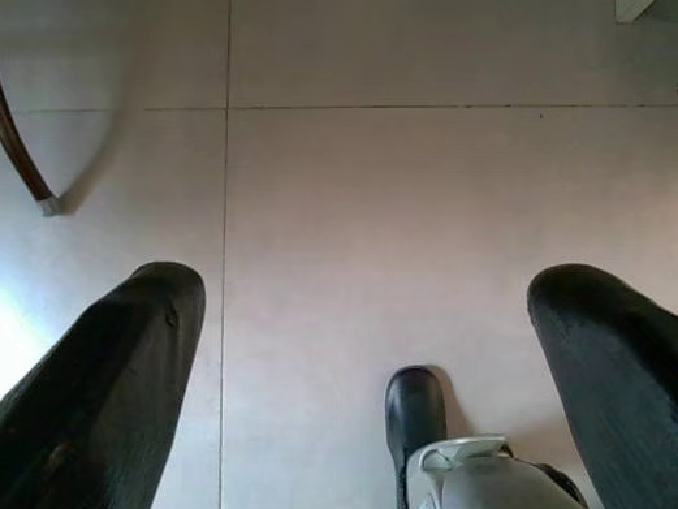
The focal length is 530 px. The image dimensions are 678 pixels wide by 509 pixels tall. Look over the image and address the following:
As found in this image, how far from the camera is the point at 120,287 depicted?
0.087 metres

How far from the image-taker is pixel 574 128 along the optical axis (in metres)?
0.630

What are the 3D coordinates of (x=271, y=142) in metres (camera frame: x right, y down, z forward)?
(-0.080, -0.134, 0.633)

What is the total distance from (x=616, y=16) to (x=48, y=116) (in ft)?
2.296

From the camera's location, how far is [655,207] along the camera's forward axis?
0.624 metres

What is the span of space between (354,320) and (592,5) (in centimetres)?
47.9

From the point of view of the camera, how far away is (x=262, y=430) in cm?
62.3

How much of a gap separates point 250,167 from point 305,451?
0.342 meters

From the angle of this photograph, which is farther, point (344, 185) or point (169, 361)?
point (344, 185)

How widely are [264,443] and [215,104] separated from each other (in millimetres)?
408

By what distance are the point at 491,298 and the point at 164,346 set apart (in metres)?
0.583

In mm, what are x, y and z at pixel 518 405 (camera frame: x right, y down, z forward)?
(211, 177, 617)

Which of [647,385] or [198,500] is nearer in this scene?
[647,385]

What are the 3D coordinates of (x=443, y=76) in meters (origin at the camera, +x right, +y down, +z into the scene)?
(0.126, -0.214, 0.633)

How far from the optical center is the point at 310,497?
0.619 m

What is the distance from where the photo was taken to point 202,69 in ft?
2.094

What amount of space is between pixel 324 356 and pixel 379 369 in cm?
6.6

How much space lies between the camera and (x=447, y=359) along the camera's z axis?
24.49 inches

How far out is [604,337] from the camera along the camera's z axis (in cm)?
7.8

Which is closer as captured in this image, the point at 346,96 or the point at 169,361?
the point at 169,361

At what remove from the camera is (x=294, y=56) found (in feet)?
2.089
